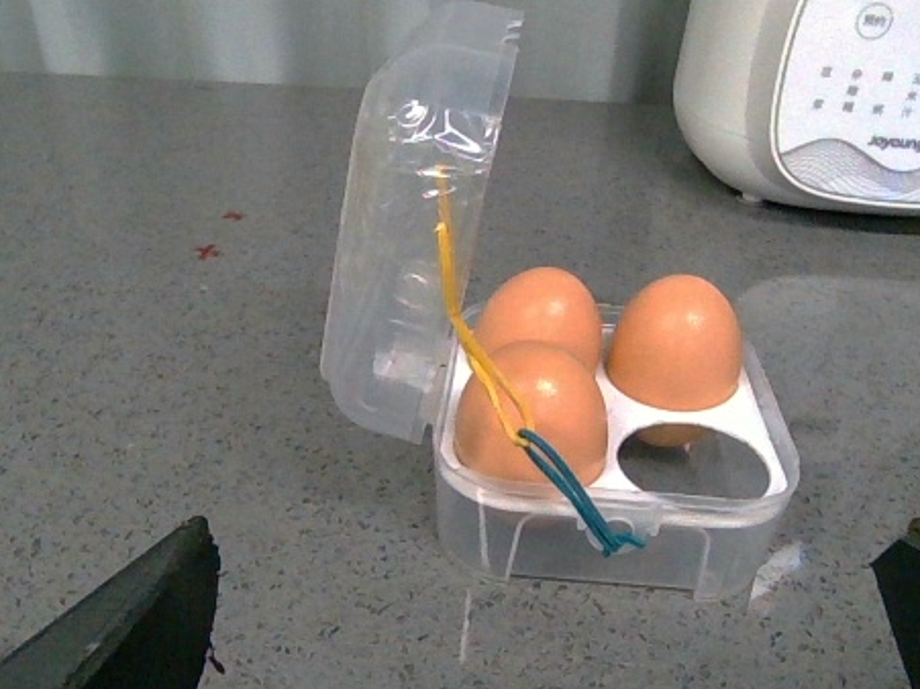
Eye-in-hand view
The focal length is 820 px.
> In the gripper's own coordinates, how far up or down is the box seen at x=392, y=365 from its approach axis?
2.6 cm down
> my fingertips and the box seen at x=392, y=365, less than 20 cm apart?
yes
